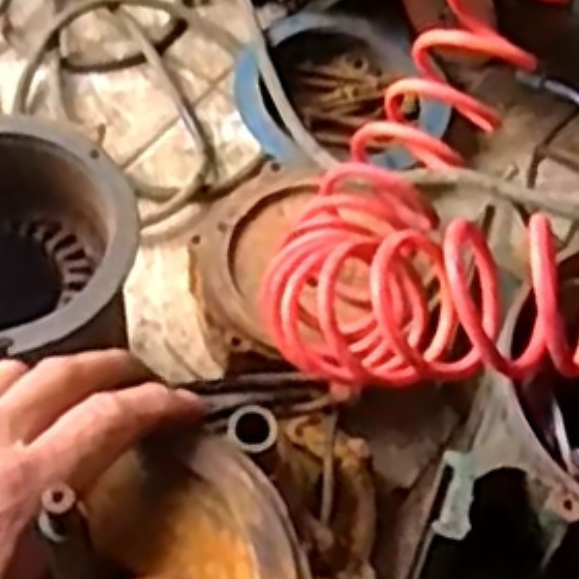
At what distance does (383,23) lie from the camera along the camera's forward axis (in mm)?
1026

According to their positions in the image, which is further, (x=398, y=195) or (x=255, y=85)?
(x=255, y=85)

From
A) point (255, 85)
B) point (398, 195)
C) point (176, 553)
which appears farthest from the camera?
point (255, 85)

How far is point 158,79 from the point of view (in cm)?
101.6

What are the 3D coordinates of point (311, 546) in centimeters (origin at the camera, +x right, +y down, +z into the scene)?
(1.3, 14.9, 74.2)

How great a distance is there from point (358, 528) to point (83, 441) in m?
0.368

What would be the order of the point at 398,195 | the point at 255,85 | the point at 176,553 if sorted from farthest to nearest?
the point at 255,85, the point at 398,195, the point at 176,553

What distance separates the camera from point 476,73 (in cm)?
100.4

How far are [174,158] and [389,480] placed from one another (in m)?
0.311

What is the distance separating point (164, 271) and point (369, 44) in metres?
0.263

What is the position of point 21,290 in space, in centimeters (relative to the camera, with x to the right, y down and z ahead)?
(-16.3, 0.0, 77.3)

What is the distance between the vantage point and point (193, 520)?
471 mm

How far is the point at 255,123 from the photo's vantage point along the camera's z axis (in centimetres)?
91.4

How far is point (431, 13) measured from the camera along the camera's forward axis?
2.983ft

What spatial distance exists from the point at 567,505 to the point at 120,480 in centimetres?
22.6

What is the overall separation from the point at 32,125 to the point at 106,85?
30.2 cm

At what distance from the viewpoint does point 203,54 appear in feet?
3.358

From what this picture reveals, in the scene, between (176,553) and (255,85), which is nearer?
(176,553)

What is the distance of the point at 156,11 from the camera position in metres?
1.033

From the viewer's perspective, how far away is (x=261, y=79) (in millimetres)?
932

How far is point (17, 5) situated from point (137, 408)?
0.661 metres

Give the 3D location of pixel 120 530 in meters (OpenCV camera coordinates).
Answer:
(-0.061, 0.088, 0.468)
